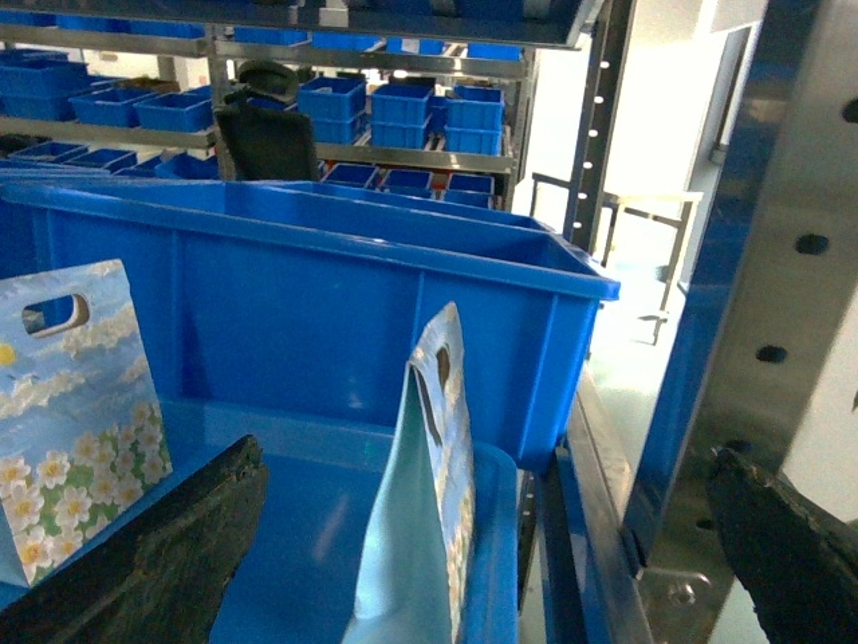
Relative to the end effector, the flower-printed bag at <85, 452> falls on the left.
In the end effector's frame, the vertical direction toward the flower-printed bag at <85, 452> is down.
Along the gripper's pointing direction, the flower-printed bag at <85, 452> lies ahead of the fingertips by 0.149m.
